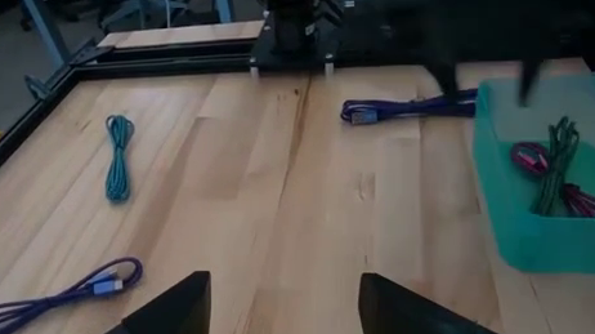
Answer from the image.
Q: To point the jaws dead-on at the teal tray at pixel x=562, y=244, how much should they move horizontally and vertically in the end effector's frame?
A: It's 21.0 centimeters to the right and 6.0 centimeters down.
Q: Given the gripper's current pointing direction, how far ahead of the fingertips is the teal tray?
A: It's 17.7 centimeters.
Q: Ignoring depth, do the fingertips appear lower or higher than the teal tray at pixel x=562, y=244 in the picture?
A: The fingertips are lower in the picture.
